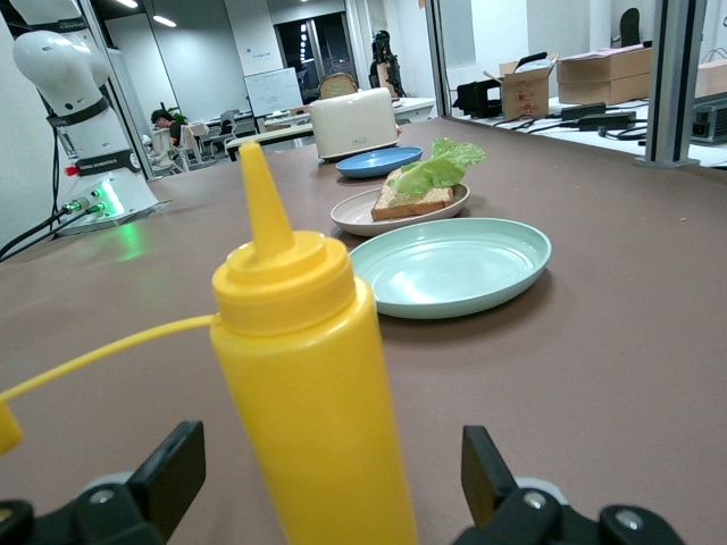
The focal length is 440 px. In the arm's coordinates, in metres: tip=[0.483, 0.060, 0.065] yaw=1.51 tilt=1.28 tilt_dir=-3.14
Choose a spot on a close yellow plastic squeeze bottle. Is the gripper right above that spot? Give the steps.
Close yellow plastic squeeze bottle: at (297, 335)
Going straight down, the gripper lands: below the image
Error right in the image ~ 0.009 m
Error up in the image ~ -0.043 m (measured in the arm's xy plane; from this camera angle, the point appears above the landing spot)
Image right, in the arm's axes = (cos(yaw), sin(yaw)) = (cos(1.51), sin(1.51)) = (0.061, 0.998)
Image up, in the arm's axes = (-sin(yaw), cos(yaw)) = (-0.998, 0.061)
Move = error right * image right + error up * image up = 0.009 * (0.061, 0.998) + (-0.043) * (-0.998, 0.061) = (0.043, 0.006) m
Goal = tip + move = (0.483, 0.060) + (0.043, 0.006) = (0.526, 0.066) m
Length of the move = sqrt(0.043**2 + 0.006**2) = 0.043 m
Lined up (within 0.02 m)? 0.043 >= 0.02, so no
